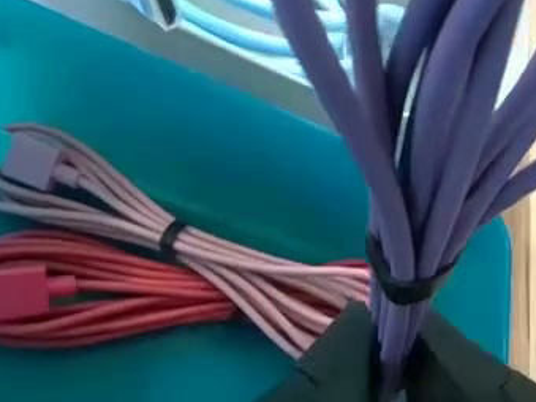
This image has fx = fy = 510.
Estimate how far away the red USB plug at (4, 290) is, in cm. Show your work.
Real size ~ 1.6 cm
Endpoints: (2, 268), (8, 320)
Apparent size = sqrt((8 - 2)**2 + (320 - 268)**2) = 52 px
Distance from the camera = focal length * real size / apparent size = 510 * 1.6 / 52 = 15.7 cm
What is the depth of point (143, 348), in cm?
18.3
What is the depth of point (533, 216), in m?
0.30
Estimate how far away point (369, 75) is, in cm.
6.7
